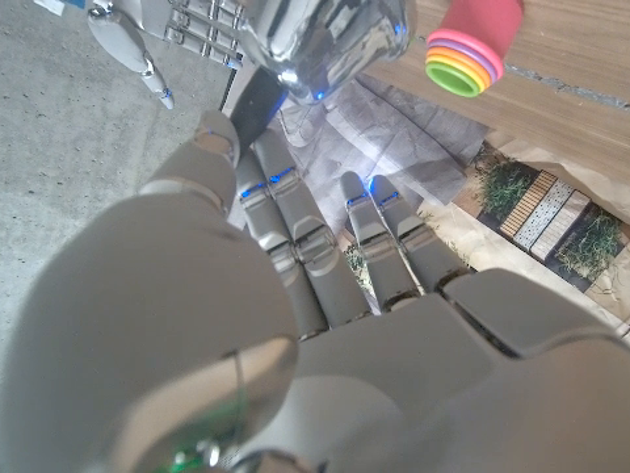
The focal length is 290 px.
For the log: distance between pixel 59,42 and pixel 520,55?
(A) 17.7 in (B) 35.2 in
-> (B) 35.2 in
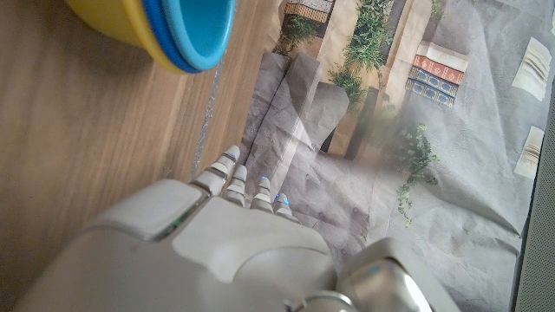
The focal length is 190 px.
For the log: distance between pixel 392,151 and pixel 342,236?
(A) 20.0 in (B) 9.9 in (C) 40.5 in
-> (B) 9.9 in
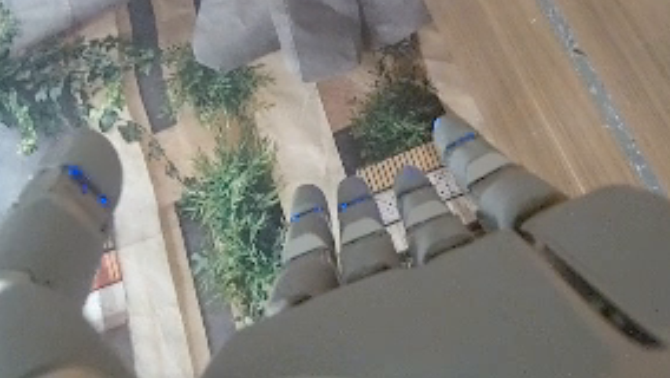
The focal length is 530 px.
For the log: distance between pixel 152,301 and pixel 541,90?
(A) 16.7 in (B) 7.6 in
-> (A) 16.7 in
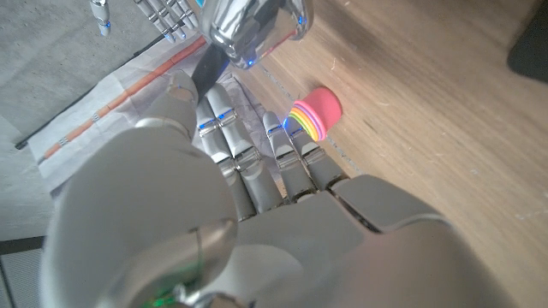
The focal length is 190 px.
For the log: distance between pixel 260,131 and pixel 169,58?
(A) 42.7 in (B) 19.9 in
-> (B) 19.9 in
